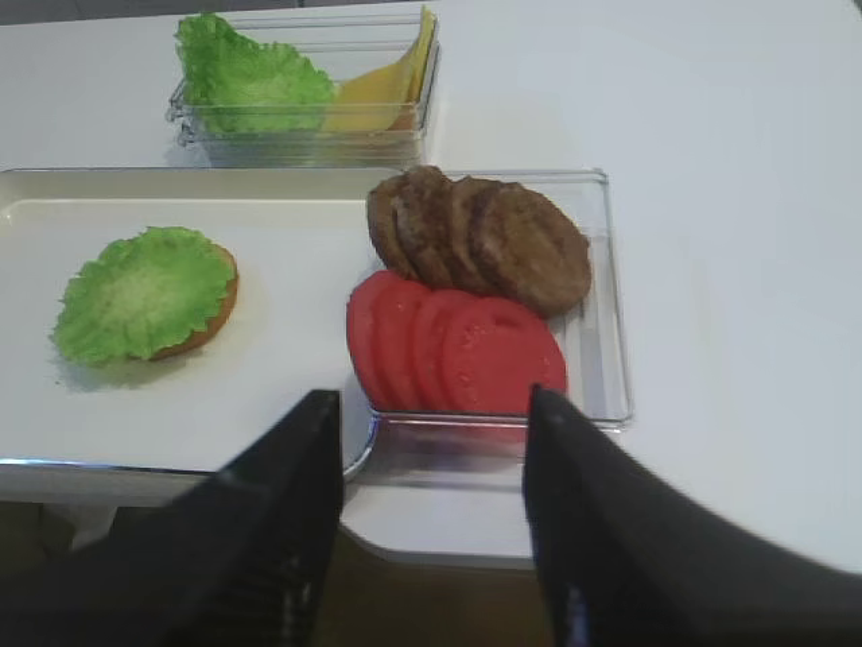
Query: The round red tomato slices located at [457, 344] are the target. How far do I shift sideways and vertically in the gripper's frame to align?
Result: Right 1.4 centimeters, then down 8.5 centimeters
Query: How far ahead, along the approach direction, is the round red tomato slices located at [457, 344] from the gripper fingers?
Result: 22.0 centimeters
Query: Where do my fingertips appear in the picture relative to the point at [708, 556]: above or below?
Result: Above
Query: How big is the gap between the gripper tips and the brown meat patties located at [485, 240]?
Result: 27.2 centimeters
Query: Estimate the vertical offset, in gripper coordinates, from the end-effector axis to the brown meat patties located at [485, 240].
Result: Down 4.0 centimeters
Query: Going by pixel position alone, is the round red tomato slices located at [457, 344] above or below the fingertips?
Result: Above
